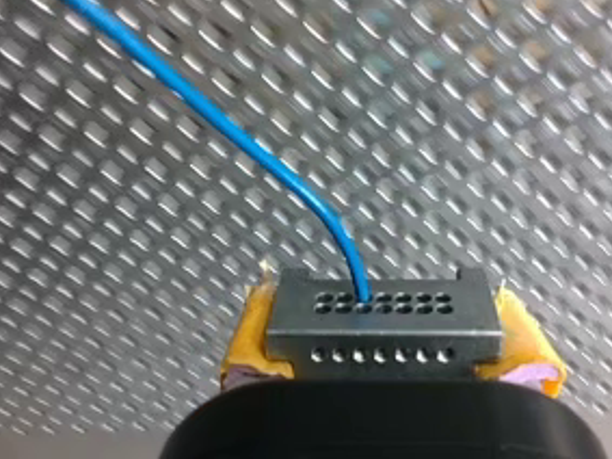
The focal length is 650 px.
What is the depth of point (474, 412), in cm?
8.0
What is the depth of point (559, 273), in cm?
32.0
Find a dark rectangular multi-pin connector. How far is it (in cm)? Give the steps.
Location: (414, 334)
Edge pixels: (269, 323), (498, 323)
Apparent size = 498 − 269 = 229 px
Real size ≈ 4.0 cm
Distance from the camera = focal length × real size ÷ apparent size = 650 × 4.0 ÷ 229 = 11.4 cm
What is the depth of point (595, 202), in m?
0.291
